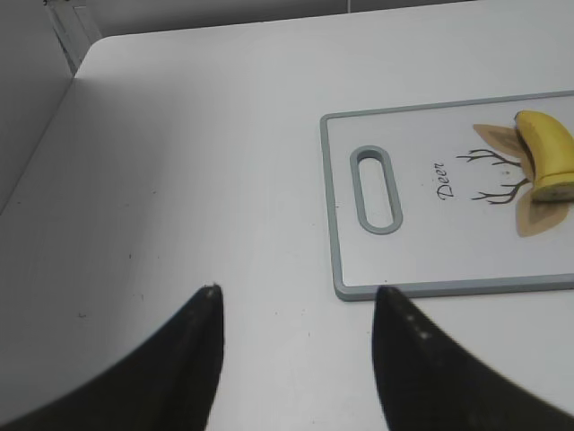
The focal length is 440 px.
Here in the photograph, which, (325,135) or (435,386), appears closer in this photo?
(435,386)

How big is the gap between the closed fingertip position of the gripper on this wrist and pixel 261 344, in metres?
0.233

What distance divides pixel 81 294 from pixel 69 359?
5.5 centimetres

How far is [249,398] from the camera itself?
1.033 ft

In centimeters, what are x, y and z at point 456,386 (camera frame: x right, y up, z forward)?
(2.7, -3.0, 7.3)

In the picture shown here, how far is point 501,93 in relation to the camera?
0.493 meters

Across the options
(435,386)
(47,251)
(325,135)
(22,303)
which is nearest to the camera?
(435,386)

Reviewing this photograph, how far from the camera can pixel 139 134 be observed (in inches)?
19.77

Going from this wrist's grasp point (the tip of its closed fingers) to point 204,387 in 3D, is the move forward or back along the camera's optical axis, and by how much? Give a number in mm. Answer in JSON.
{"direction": "back", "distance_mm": 20}

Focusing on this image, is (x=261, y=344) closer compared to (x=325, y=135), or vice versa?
(x=261, y=344)

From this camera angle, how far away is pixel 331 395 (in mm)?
312

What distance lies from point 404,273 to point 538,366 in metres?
0.110

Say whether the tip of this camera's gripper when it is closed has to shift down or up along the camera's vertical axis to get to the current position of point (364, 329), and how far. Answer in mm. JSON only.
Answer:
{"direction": "down", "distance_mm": 66}

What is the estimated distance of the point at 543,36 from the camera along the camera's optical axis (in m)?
0.555

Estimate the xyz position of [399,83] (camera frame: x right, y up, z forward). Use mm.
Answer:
(129, 140, 521)

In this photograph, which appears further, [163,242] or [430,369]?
[163,242]

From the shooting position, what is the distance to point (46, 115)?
523 mm

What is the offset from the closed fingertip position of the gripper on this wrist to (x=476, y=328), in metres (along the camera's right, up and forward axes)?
(0.138, -0.063, 0.214)

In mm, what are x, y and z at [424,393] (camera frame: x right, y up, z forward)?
(24, -34, 80)

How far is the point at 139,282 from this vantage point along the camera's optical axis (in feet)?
1.250

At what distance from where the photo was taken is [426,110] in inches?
18.87

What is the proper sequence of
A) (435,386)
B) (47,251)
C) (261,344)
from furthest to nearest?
(47,251) > (261,344) > (435,386)

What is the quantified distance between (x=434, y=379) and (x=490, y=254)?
1.055ft

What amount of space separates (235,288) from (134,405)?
307mm

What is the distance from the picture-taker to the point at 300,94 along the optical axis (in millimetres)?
523

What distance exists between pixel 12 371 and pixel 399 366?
35.4cm

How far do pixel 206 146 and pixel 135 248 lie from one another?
0.451 ft
